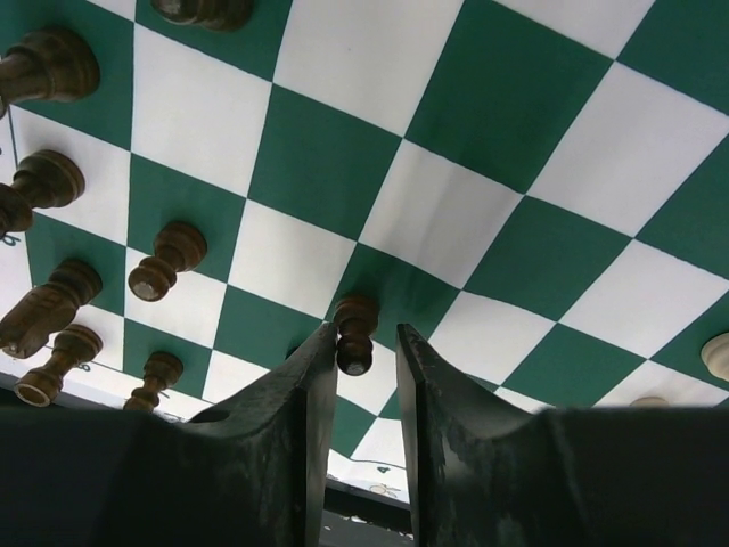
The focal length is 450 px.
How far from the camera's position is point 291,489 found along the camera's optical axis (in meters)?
0.072

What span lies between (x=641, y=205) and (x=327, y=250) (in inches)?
3.68

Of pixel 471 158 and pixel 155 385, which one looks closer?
pixel 471 158

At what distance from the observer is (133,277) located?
131 millimetres

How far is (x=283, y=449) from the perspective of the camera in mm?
66

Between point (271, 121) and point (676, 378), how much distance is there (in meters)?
0.164

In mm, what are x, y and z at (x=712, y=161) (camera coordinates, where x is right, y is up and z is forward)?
(89, 30, 114)

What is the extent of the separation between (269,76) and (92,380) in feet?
0.560

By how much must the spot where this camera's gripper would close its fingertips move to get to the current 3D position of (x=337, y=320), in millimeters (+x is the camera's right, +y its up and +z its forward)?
(-9, 5, 2)

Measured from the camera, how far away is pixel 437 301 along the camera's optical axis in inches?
5.97

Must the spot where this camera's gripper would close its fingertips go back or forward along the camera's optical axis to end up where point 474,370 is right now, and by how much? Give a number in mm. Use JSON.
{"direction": "forward", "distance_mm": 21}

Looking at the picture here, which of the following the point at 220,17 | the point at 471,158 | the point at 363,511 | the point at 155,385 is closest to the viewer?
the point at 220,17

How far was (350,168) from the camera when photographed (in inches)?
5.05

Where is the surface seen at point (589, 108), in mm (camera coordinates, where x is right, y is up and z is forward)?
(55, 42, 110)

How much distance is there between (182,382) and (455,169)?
0.497ft

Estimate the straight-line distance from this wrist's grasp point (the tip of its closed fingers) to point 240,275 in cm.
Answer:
4.9

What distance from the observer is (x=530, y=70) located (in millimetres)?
107

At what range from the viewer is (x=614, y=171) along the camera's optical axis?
119 mm

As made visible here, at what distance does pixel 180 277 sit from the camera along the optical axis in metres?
0.162

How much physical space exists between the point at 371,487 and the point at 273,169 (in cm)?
17.5

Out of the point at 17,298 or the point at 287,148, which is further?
the point at 17,298

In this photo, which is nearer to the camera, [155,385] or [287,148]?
[287,148]

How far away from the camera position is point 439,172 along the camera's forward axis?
4.92 inches

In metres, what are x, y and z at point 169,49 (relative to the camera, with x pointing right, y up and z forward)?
(-0.052, 0.060, 0.115)

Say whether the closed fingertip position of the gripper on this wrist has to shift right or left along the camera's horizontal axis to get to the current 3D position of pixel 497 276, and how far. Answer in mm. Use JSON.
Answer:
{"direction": "right", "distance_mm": 43}

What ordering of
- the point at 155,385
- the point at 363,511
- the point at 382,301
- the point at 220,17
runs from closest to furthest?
the point at 220,17, the point at 382,301, the point at 155,385, the point at 363,511

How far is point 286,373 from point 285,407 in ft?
0.066
